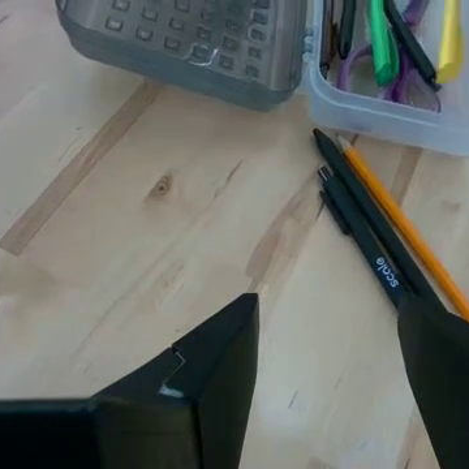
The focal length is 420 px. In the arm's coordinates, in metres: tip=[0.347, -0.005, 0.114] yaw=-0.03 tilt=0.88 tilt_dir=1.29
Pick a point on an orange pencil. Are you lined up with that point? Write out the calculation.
Orange pencil: at (368, 176)
Where the gripper would land if it went straight down: (248, 382)
Gap right in the picture ≈ 0.066 m
Gap up in the picture ≈ 0.125 m
Picture right, in the arm's axes = (cos(yaw), sin(yaw)) = (cos(-0.03), sin(-0.03)) = (1.000, -0.030)
Picture up, in the arm's axes = (-sin(yaw), cos(yaw)) = (0.030, 1.000)
Move = gap right · picture right + gap up · picture up = 0.066 · (1.000, -0.030) + 0.125 · (0.030, 1.000) = (0.070, 0.123) m
Target = tip + move = (0.347, -0.005) + (0.070, 0.123) = (0.417, 0.118) m
Length of the move = √(0.070² + 0.123²) = 0.142 m
Lined up (within 0.02 m)? 0.142 ≥ 0.02, so no
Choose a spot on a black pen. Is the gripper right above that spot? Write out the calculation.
Black pen: at (335, 196)
Where the gripper would land if it went straight down: (248, 382)
Gap right in the picture ≈ 0.044 m
Gap up in the picture ≈ 0.106 m
Picture right, in the arm's axes = (cos(yaw), sin(yaw)) = (cos(-0.03), sin(-0.03)) = (1.000, -0.030)
Picture up, in the arm's axes = (-sin(yaw), cos(yaw)) = (0.030, 1.000)
Move = gap right · picture right + gap up · picture up = 0.044 · (1.000, -0.030) + 0.106 · (0.030, 1.000) = (0.047, 0.105) m
Target = tip + move = (0.347, -0.005) + (0.047, 0.105) = (0.394, 0.100) m
Length of the move = √(0.047² + 0.105²) = 0.115 m
Lined up (within 0.02 m)? 0.115 ≥ 0.02, so no
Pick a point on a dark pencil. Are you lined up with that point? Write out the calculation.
Dark pencil: at (416, 284)
Where the gripper would land if it went straight down: (248, 382)
Gap right in the picture ≈ 0.092 m
Gap up in the picture ≈ 0.057 m
Picture right, in the arm's axes = (cos(yaw), sin(yaw)) = (cos(-0.03), sin(-0.03)) = (1.000, -0.030)
Picture up, in the arm's axes = (-sin(yaw), cos(yaw)) = (0.030, 1.000)
Move = gap right · picture right + gap up · picture up = 0.092 · (1.000, -0.030) + 0.057 · (0.030, 1.000) = (0.094, 0.054) m
Target = tip + move = (0.347, -0.005) + (0.094, 0.054) = (0.441, 0.049) m
Length of the move = √(0.094² + 0.054²) = 0.108 m
Lined up (within 0.02 m)? 0.108 ≥ 0.02, so no
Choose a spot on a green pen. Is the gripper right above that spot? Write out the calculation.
Green pen: at (384, 51)
Where the gripper would land if it went straight down: (248, 382)
Gap right in the picture ≈ 0.077 m
Gap up in the picture ≈ 0.215 m
Picture right, in the arm's axes = (cos(yaw), sin(yaw)) = (cos(-0.03), sin(-0.03)) = (1.000, -0.030)
Picture up, in the arm's axes = (-sin(yaw), cos(yaw)) = (0.030, 1.000)
Move = gap right · picture right + gap up · picture up = 0.077 · (1.000, -0.030) + 0.215 · (0.030, 1.000) = (0.083, 0.213) m
Target = tip + move = (0.347, -0.005) + (0.083, 0.213) = (0.430, 0.208) m
Length of the move = √(0.083² + 0.213²) = 0.229 m
Lined up (within 0.02 m)? 0.229 ≥ 0.02, so no
